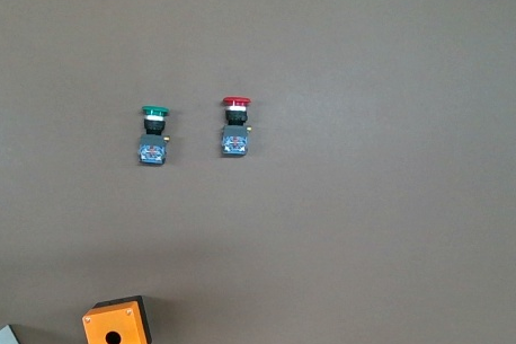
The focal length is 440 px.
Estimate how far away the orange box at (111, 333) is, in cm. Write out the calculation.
Real span ≈ 8.5 cm
Opposite edges: (87, 339), (148, 326)
Apparent span = √((148 - 87)² + (339 - 326)²) = 62 px
Distance from the camera = focal length × real span / apparent span = 440 × 8.5 / 62 = 60.3 cm
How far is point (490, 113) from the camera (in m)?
0.615
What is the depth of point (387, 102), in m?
0.615
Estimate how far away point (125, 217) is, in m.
0.644
